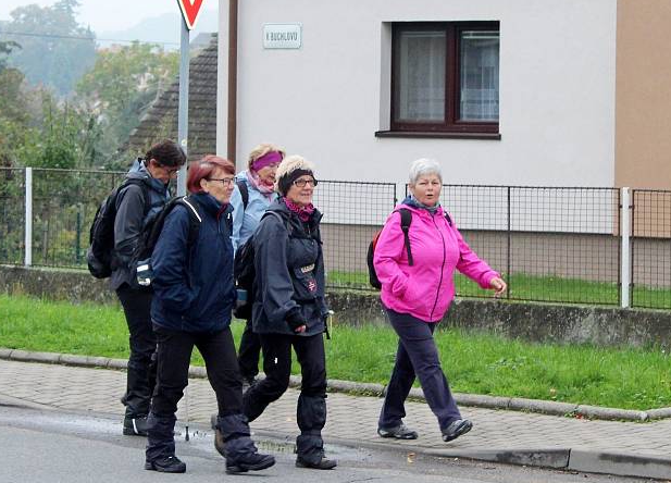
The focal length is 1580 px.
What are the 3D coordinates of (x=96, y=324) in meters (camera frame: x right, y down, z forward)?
(-2.21, 0.77, 14.60)

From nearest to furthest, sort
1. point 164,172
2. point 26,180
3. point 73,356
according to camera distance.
point 164,172 < point 73,356 < point 26,180

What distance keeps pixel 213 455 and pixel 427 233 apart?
1.89 meters

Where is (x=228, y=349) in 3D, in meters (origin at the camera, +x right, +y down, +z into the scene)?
(-0.60, 0.61, 8.96)

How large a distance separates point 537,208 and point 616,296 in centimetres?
187

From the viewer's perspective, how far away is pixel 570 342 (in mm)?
13762

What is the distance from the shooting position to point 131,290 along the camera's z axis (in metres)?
10.1

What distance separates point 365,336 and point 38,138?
19.6m

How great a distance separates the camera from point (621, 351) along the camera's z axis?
1314cm

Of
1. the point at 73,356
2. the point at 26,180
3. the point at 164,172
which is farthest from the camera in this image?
the point at 26,180

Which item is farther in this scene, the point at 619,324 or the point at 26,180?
the point at 26,180

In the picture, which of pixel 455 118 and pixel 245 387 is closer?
pixel 245 387

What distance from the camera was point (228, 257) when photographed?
29.2 ft

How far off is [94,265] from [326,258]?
21.5 feet

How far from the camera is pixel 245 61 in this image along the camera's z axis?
18.4m

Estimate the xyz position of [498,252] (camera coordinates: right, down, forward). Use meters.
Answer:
(1.63, 0.11, 15.73)

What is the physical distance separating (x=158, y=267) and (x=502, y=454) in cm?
244

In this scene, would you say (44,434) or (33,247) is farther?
(33,247)

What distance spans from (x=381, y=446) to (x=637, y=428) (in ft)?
5.58

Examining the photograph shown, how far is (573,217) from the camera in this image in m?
15.4

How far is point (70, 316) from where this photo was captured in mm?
15017

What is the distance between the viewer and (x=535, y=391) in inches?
446

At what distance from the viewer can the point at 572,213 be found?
15.4 meters
